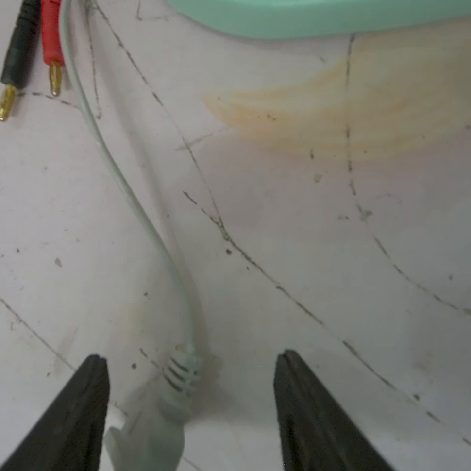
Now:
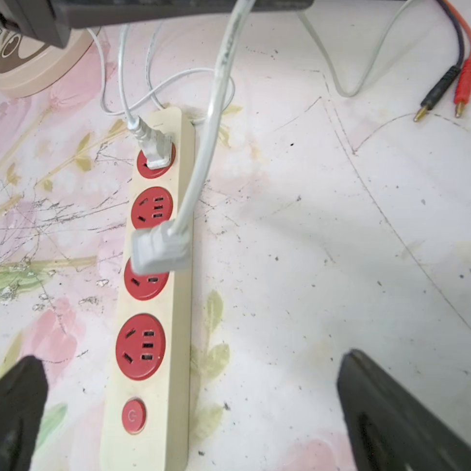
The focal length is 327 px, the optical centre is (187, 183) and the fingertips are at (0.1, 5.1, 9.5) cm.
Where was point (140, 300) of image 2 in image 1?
out of view
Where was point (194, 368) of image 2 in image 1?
out of view
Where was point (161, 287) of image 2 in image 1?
out of view
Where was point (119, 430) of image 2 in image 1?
out of view
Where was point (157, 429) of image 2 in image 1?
out of view
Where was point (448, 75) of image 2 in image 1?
[24, 16]
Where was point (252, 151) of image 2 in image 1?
out of view
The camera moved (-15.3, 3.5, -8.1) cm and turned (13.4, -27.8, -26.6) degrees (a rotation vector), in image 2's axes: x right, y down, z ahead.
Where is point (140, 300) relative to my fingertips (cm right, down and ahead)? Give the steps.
In image 1: out of view, so can't triangulate
Depth ≈ 22.9 cm
Right of the camera ≈ -3.3 cm
Down from the camera ≈ 7.6 cm
Offset = (right, down, depth) - fingertips = (-3.3, 7.6, 22.9) - (0.1, 5.1, 9.5) = (-3.4, 2.5, 13.4) cm
Between the fingers? no
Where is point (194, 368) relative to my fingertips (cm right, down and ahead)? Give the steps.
In image 1: out of view, so can't triangulate
Depth ≈ 22.2 cm
Right of the camera ≈ 0.5 cm
Down from the camera ≈ 11.7 cm
Offset = (right, down, depth) - fingertips = (0.5, 11.7, 22.2) - (0.1, 5.1, 9.5) = (0.4, 6.6, 12.7) cm
Between the fingers? no
